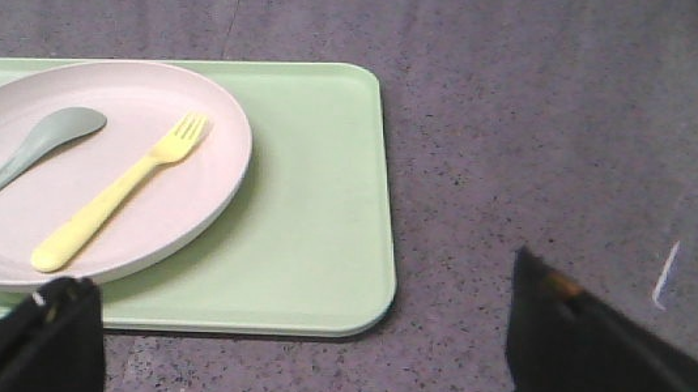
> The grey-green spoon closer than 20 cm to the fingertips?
no
